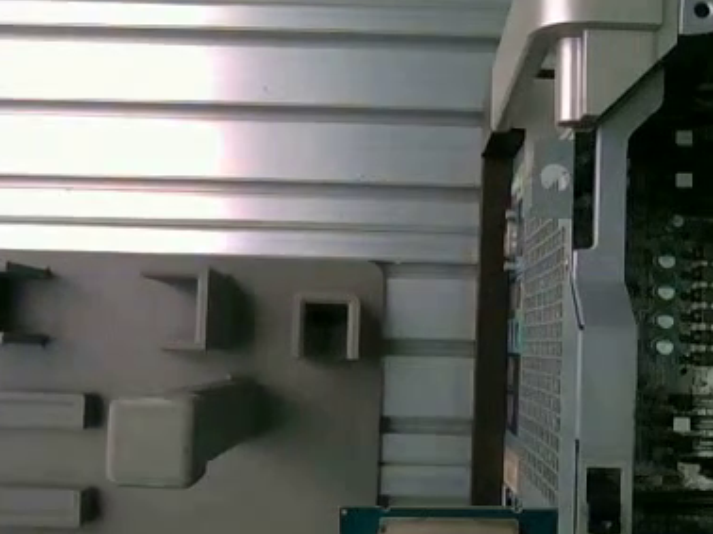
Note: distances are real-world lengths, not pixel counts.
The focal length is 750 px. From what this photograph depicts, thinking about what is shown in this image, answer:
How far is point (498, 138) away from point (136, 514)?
255 millimetres

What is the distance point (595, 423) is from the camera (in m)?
0.21

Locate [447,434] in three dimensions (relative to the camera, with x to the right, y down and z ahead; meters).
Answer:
(0.047, 0.086, 0.376)

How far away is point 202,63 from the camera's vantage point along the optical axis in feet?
1.32

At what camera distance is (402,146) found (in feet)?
1.29

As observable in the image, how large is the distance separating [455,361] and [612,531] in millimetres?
179

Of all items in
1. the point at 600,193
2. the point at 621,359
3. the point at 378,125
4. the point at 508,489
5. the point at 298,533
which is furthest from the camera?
the point at 378,125

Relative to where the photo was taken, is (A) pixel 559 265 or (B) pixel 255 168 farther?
(B) pixel 255 168

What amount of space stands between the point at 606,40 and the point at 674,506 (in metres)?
0.23

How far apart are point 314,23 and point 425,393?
7.91 inches

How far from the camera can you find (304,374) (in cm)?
37.7

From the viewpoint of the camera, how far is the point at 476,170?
389 mm

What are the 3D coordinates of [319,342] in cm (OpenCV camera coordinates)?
(-1.7, 3.7, 36.7)

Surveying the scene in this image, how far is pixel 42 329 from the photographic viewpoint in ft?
1.27

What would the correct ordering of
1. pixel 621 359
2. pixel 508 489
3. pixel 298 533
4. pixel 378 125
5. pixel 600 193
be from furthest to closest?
pixel 378 125, pixel 298 533, pixel 508 489, pixel 600 193, pixel 621 359

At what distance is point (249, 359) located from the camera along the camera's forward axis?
0.38m

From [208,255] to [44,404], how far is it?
10.8cm

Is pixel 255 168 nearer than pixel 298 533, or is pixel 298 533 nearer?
pixel 298 533

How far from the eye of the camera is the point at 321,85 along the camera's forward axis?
1.307 ft

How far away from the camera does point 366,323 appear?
378mm

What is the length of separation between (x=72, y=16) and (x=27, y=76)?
0.04 meters

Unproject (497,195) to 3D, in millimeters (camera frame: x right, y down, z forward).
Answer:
(69, -35, 366)

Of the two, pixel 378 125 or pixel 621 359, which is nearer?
pixel 621 359
